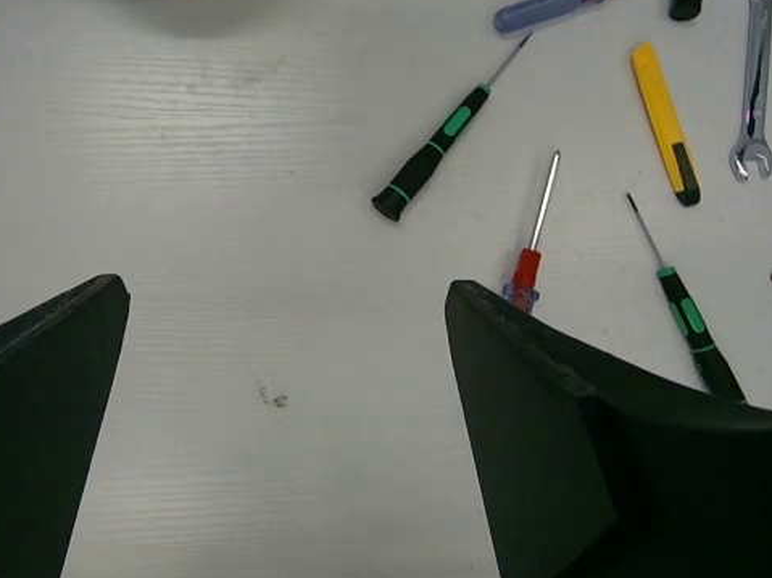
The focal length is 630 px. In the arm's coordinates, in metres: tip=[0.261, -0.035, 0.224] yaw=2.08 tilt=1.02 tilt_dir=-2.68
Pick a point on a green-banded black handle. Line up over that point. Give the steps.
Green-banded black handle: pixel (687, 0)
Spot straight below the gripper: (267, 299)
Offset right in the picture ≈ 0.250 m
Offset up in the picture ≈ 0.182 m
Picture right, in the arm's axes = (cos(yaw), sin(yaw)) = (cos(2.08), sin(2.08)) = (-0.487, 0.873)
Picture up, in the arm's axes = (-sin(yaw), cos(yaw)) = (-0.873, -0.487)
Move = offset right · picture right + offset up · picture up = 0.250 · (-0.487, 0.873) + 0.182 · (-0.873, -0.487) = (-0.281, 0.130) m
New position = tip + move = (0.261, -0.035) + (-0.281, 0.130) = (-0.020, 0.095) m
Distance to move = √((-0.281)² + 0.130²) = 0.310 m
Lined up to begin with (within 0.02 m)? 0.310 ≥ 0.02, so no
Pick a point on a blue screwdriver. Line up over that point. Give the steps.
Blue screwdriver: pixel (526, 15)
Spot straight below the gripper: (267, 299)
Offset right in the picture ≈ 0.152 m
Offset up in the picture ≈ 0.170 m
Picture right, in the arm's axes = (cos(yaw), sin(yaw)) = (cos(2.08), sin(2.08)) = (-0.487, 0.873)
Picture up, in the arm's axes = (-sin(yaw), cos(yaw)) = (-0.873, -0.487)
Move = offset right · picture right + offset up · picture up = 0.152 · (-0.487, 0.873) + 0.170 · (-0.873, -0.487) = (-0.222, 0.050) m
New position = tip + move = (0.261, -0.035) + (-0.222, 0.050) = (0.039, 0.015) m
Distance to move = √((-0.222)² + 0.050²) = 0.228 m
Lined up to begin with (within 0.02 m)? 0.228 ≥ 0.02, so no
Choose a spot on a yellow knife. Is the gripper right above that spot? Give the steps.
Yellow knife: pixel (672, 144)
Spot straight below the gripper: (267, 299)
Offset right in the picture ≈ 0.242 m
Offset up in the picture ≈ 0.094 m
Picture right, in the arm's axes = (cos(yaw), sin(yaw)) = (cos(2.08), sin(2.08)) = (-0.487, 0.873)
Picture up, in the arm's axes = (-sin(yaw), cos(yaw)) = (-0.873, -0.487)
Move = offset right · picture right + offset up · picture up = 0.242 · (-0.487, 0.873) + 0.094 · (-0.873, -0.487) = (-0.200, 0.165) m
New position = tip + move = (0.261, -0.035) + (-0.200, 0.165) = (0.061, 0.130) m
Distance to move = √((-0.200)² + 0.165²) = 0.259 m
Lined up (within 0.02 m)? 0.259 ≥ 0.02, so no
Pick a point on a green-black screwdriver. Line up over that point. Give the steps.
Green-black screwdriver: pixel (397, 197)
Spot straight below the gripper: (267, 299)
Offset right in the picture ≈ 0.071 m
Offset up in the picture ≈ 0.058 m
Picture right, in the arm's axes = (cos(yaw), sin(yaw)) = (cos(2.08), sin(2.08)) = (-0.487, 0.873)
Picture up, in the arm's axes = (-sin(yaw), cos(yaw)) = (-0.873, -0.487)
Move = offset right · picture right + offset up · picture up = 0.071 · (-0.487, 0.873) + 0.058 · (-0.873, -0.487) = (-0.085, 0.034) m
New position = tip + move = (0.261, -0.035) + (-0.085, 0.034) = (0.176, -0.001) m
Distance to move = √((-0.085)² + 0.034²) = 0.092 m
Lined up to begin with (within 0.02 m)? 0.092 ≥ 0.02, so no
